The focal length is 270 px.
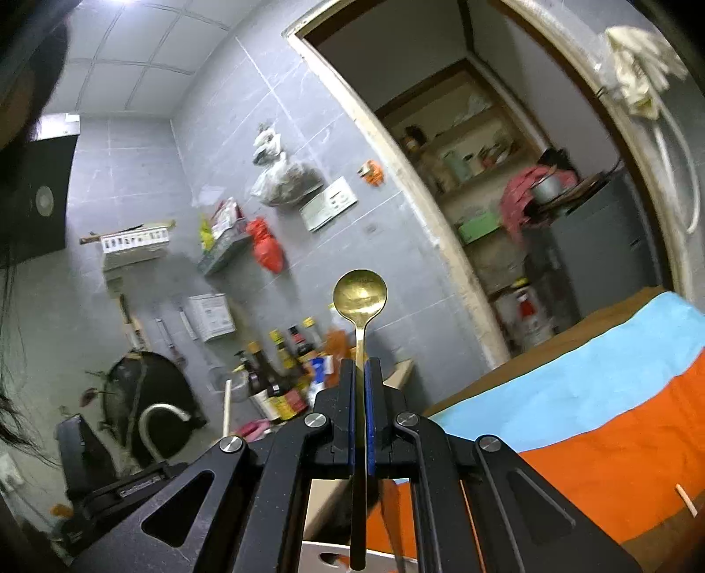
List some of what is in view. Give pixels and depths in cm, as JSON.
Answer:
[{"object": "gold spoon", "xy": [360, 297], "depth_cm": 14.1}]

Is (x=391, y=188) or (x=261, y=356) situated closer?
(x=391, y=188)

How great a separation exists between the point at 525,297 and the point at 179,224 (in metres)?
1.822

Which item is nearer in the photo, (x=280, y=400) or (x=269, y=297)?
(x=280, y=400)

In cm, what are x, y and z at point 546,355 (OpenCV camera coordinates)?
(30.0, 9.2, 33.9)

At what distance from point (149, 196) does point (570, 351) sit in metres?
1.348

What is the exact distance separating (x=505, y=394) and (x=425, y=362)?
413 mm

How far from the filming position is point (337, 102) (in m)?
0.650

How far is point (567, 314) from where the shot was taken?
1031 millimetres

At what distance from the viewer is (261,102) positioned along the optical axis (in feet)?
2.439

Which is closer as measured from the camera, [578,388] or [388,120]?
[578,388]

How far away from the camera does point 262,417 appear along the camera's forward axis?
851 mm

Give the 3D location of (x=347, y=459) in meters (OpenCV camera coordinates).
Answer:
(-0.002, 0.047, 0.068)

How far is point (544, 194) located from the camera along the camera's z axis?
1002mm

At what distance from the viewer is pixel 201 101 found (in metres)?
0.861

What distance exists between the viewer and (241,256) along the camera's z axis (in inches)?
37.12

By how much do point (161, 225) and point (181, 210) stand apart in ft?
0.877

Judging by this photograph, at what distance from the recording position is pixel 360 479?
0.252 feet
